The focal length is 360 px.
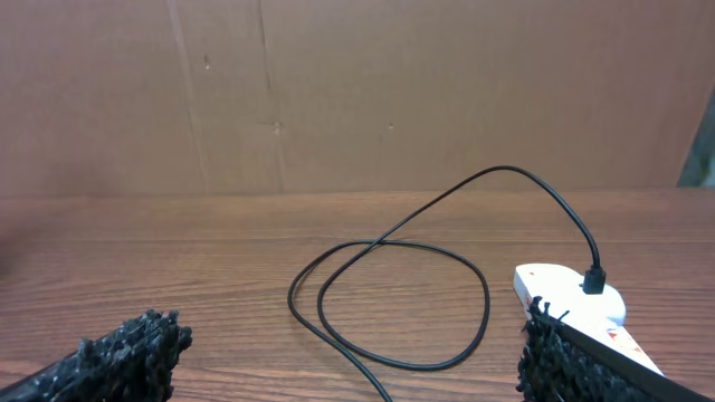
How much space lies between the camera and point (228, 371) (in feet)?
1.018

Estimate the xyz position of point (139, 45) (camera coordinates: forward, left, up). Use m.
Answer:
(0.575, 0.344, 0.247)

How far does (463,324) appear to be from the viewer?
34.5 centimetres

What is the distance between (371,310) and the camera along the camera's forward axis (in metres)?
0.368

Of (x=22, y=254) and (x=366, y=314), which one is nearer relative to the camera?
(x=366, y=314)

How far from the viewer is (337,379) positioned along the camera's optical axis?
0.297 metres

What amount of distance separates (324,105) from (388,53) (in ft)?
0.422

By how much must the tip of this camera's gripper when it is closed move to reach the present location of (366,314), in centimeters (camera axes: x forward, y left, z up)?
(27.0, -1.3, -8.1)

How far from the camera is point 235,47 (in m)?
0.566

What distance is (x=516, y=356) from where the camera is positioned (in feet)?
1.008

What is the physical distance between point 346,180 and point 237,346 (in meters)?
0.364

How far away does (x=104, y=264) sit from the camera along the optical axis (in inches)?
18.67

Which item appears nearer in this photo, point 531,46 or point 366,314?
point 366,314

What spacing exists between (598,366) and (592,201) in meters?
0.593

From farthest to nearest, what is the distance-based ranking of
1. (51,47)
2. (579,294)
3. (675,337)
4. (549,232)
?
(51,47) > (549,232) > (675,337) > (579,294)

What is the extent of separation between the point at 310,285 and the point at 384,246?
117mm

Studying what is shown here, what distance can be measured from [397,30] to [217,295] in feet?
1.443

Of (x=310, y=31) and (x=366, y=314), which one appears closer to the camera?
(x=366, y=314)

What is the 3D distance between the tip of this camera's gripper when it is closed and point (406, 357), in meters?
0.246

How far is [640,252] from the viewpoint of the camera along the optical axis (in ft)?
1.422

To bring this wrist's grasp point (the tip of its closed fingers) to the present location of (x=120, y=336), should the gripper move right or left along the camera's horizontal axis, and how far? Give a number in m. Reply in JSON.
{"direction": "left", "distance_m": 0.048}

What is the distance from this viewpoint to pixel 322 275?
42.7 cm

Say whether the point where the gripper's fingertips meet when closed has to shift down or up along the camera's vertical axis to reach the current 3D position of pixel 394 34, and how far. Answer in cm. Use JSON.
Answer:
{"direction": "up", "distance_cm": 28.2}

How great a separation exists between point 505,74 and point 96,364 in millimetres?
600

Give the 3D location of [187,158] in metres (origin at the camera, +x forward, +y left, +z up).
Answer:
(0.648, 0.300, 0.074)

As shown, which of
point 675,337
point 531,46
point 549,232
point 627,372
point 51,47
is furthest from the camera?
point 51,47

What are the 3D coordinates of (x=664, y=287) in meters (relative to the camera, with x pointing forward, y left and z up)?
(0.376, -0.325, -0.092)
